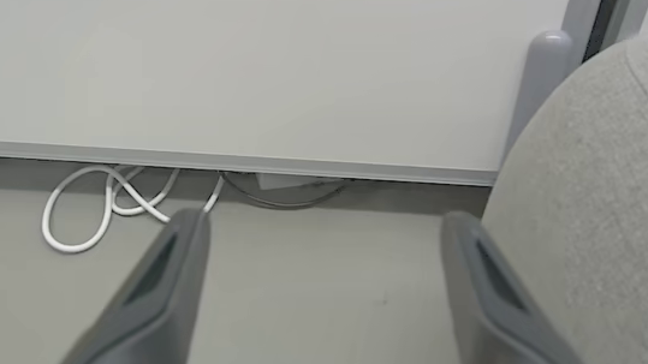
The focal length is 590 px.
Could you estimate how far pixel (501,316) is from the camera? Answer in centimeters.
8.1
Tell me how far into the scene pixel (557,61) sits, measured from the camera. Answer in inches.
22.7
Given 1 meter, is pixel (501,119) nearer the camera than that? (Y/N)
Y
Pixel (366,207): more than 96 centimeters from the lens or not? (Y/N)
N
